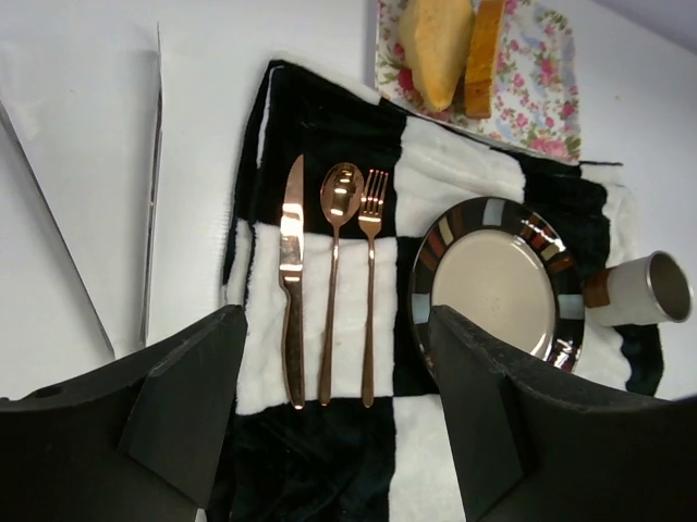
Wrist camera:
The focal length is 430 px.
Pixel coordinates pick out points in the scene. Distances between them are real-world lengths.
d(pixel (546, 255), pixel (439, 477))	10.1in.
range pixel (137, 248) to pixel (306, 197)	5.6in.
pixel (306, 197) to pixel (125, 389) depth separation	11.8in.
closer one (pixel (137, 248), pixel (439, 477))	Pixel (137, 248).
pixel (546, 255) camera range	18.3in.
